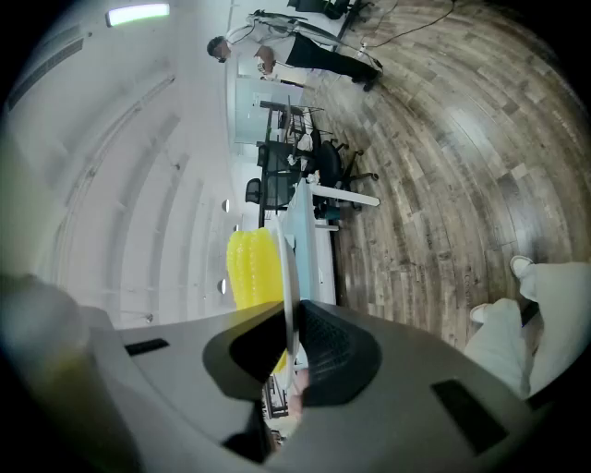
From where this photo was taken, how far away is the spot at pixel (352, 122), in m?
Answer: about 1.44 m
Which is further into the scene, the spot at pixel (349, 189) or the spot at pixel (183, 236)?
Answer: the spot at pixel (183, 236)
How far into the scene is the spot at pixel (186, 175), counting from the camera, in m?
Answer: about 3.64 m
